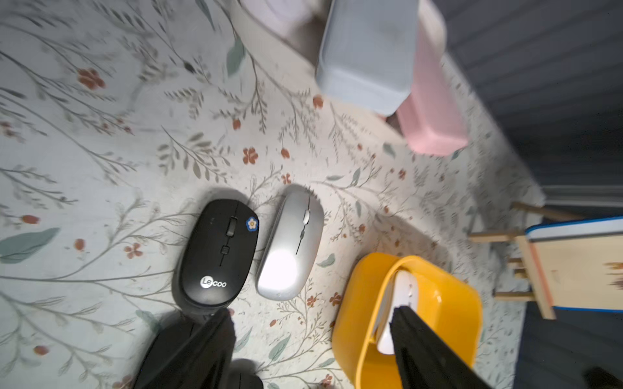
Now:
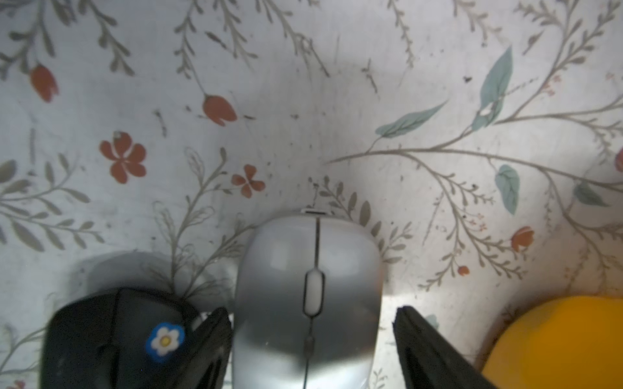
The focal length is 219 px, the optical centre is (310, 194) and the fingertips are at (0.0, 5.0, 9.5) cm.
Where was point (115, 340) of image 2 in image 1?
[236, 217]
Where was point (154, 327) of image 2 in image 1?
[249, 217]
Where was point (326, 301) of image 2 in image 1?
[309, 220]
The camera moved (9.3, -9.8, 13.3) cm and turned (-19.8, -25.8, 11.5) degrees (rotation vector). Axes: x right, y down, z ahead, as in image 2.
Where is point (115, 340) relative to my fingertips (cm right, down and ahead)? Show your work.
In image 1: (236, 217)
Lens distortion: small
Without the rotation = (236, 217) rotated by (19.8, 25.8, -11.5) degrees = (335, 144)
Disparity in x = 335 − 115 = 220 px
Pixels from centre = 335 − 310 = 25 px
Depth = (focal length × move right − pixels from centre × move ahead) / disparity = (219 × 9.3 − 25 × 13.3) / 220 = (2036.7 − 332.5) / 220 = 1704.2 / 220 = 7.7 cm
Right of the camera ≈ -6.9 cm
Down from the camera ≈ 4.9 cm
Offset = (right, down, depth) − fingertips = (-6.9, 4.9, 7.7) − (0.0, 5.0, 9.5) = (-6.9, -0.1, -1.8) cm
Between the fingers? no
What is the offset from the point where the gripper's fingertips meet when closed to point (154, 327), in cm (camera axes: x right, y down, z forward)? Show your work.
In image 1: (249, 217)
Lens distortion: small
Without the rotation = (249, 217) rotated by (19.8, 25.8, -11.5) degrees = (348, 141)
Disparity in x = 348 − 154 = 194 px
Pixels from centre = 348 − 310 = 38 px
Depth = (focal length × move right − pixels from centre × move ahead) / disparity = (219 × 9.3 − 38 × 13.3) / 194 = (2036.7 − 505.4) / 194 = 1531.3 / 194 = 7.9 cm
Right of the camera ≈ -5.7 cm
Down from the camera ≈ 4.5 cm
Offset = (right, down, depth) − fingertips = (-5.7, 4.5, 7.9) − (0.0, 5.0, 9.5) = (-5.7, -0.5, -1.6) cm
Between the fingers? no
